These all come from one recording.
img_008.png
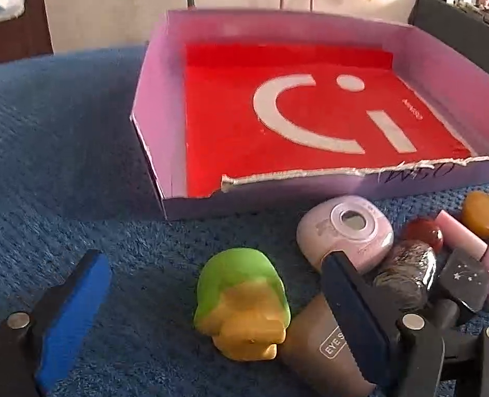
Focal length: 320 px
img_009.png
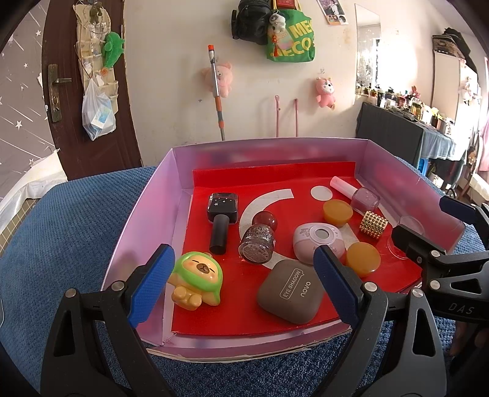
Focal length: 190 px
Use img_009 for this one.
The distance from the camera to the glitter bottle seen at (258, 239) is 160 mm.
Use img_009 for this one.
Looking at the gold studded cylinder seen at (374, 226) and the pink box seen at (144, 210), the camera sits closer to the pink box.
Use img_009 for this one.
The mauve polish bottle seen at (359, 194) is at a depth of 213 mm.
